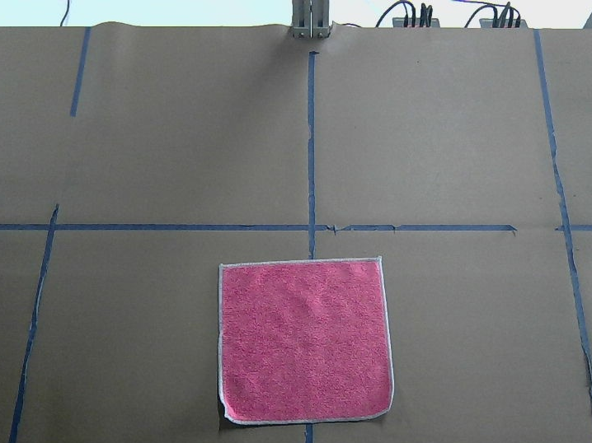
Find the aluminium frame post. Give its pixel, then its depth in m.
(310, 19), 0.992 m
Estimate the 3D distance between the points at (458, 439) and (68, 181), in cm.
71.9
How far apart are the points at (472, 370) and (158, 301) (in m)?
0.468
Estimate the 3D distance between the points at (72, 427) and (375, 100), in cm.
69.9
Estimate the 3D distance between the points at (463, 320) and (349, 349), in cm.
17.6
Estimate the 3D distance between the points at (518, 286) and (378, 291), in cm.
21.1
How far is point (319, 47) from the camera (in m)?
1.020
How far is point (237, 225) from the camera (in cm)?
89.8
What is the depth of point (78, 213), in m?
0.899
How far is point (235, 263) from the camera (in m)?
0.876
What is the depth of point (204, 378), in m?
0.814
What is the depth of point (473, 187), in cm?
92.7
